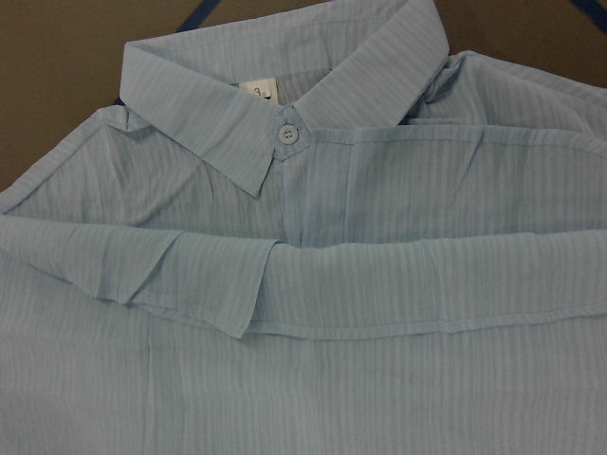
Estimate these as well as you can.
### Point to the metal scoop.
can't see any metal scoop

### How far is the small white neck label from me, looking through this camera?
roughly 11.5 inches

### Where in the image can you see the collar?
x=356, y=83

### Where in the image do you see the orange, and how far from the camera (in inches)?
orange not visible

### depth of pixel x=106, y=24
roughly 12.2 inches

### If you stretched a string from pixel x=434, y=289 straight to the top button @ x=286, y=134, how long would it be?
roughly 5.4 inches

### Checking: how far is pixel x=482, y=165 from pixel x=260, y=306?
roughly 6.6 inches

